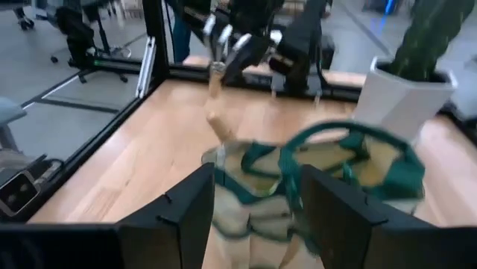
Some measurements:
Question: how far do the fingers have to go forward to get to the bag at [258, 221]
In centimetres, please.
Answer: That'd be 7.3cm.

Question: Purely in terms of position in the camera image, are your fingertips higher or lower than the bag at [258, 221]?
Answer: The fingertips are higher in the camera image.

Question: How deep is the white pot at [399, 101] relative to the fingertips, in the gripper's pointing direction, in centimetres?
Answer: It's 29.2cm.

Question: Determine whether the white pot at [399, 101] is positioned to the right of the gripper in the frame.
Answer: Yes.

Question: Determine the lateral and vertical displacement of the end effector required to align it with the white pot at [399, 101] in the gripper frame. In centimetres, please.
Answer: You'd move 25.6cm to the right and 3.5cm down.

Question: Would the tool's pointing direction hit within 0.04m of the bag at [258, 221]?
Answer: No.

